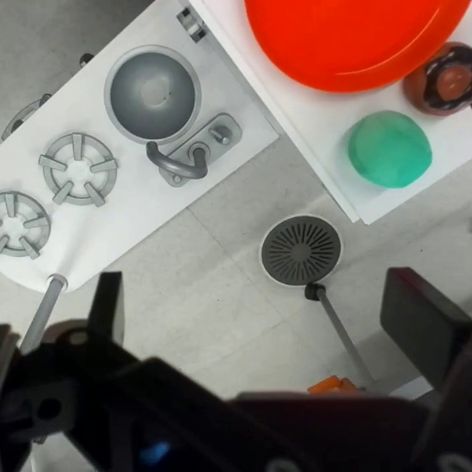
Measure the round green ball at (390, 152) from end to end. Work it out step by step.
Actual size ≈ 7.1 cm
Endpoints: (361, 119), (415, 181)
Apparent size = sqrt((415 - 361)^2 + (181 - 119)^2) = 82 px
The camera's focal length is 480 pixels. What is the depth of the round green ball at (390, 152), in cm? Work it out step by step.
Depth = focal length * actual size / apparent size = 480 * 7.1 / 82 = 41.6 cm
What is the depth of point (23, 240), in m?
0.906
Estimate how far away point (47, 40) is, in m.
1.189
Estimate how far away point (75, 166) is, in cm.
84.5
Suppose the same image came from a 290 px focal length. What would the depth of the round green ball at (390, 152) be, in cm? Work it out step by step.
Depth = focal length * actual size / apparent size = 290 * 7.1 / 82 = 25.1 cm
